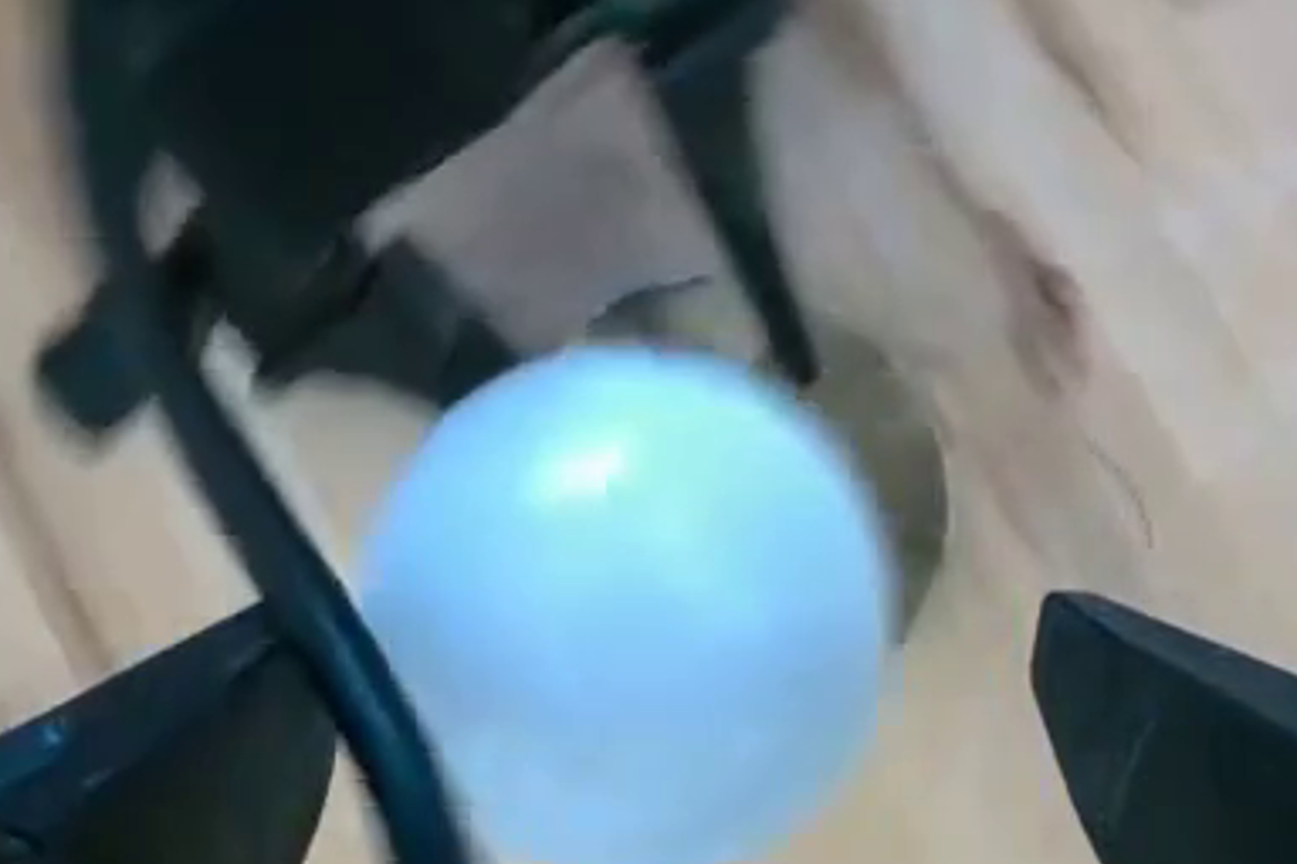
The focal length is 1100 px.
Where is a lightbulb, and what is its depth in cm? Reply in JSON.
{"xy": [631, 574], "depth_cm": 10.8}
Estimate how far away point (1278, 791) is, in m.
0.07
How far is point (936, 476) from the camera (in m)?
0.24
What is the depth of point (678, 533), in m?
0.11
